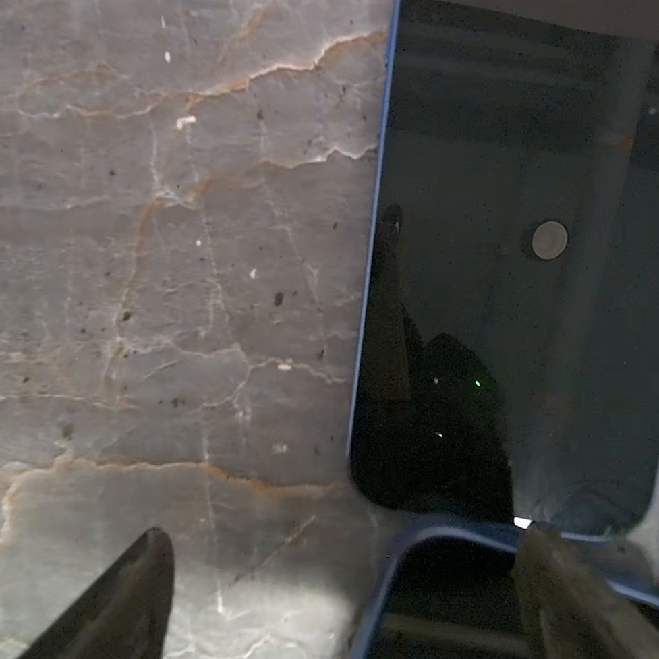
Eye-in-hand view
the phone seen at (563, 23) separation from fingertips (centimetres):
11.8
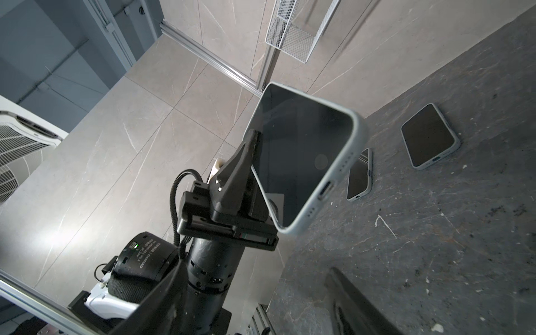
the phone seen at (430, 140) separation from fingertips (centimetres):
43.1
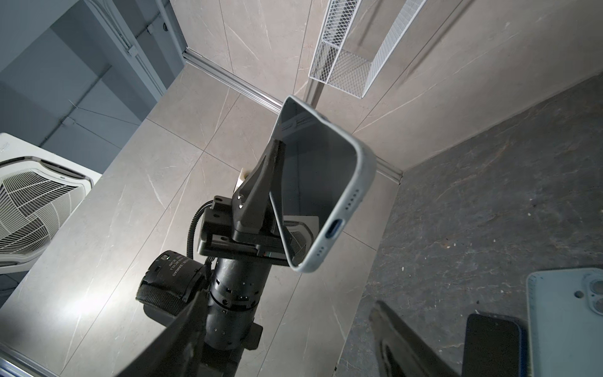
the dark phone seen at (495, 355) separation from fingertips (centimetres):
36.0
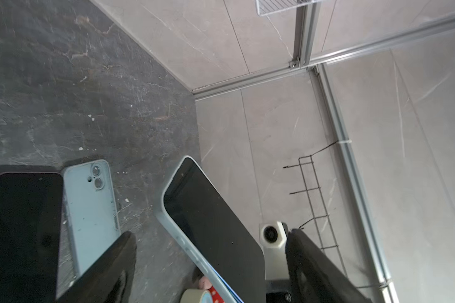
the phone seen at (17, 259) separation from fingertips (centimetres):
24.2
